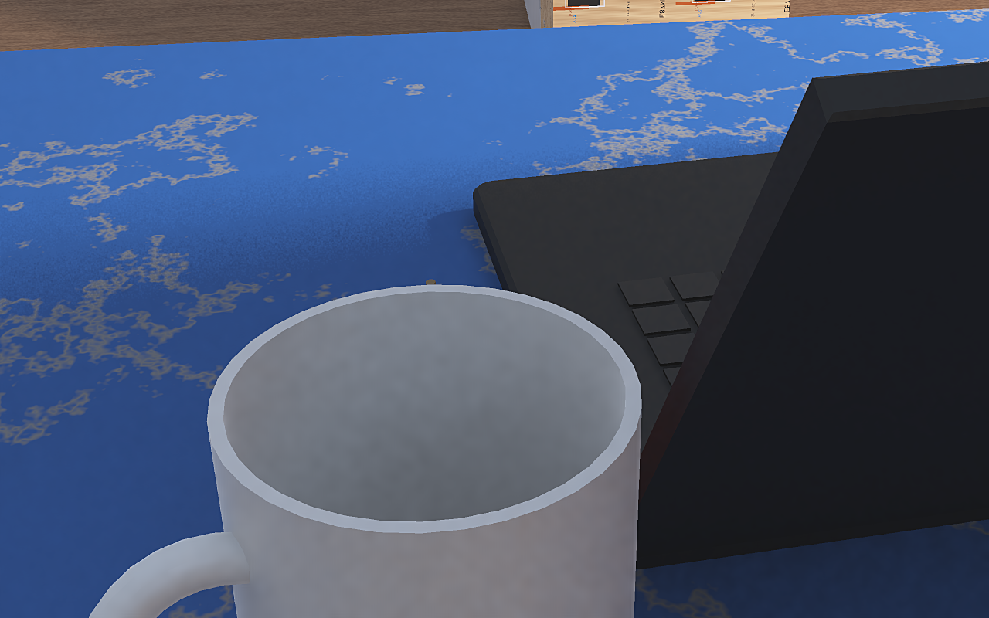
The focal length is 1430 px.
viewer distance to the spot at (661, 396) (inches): 18
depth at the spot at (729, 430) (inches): 12
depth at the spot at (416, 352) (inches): 12
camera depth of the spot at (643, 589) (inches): 15
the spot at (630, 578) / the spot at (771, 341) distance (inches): 2
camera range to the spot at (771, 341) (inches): 11
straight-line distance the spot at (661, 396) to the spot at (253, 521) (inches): 8
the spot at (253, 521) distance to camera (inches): 10
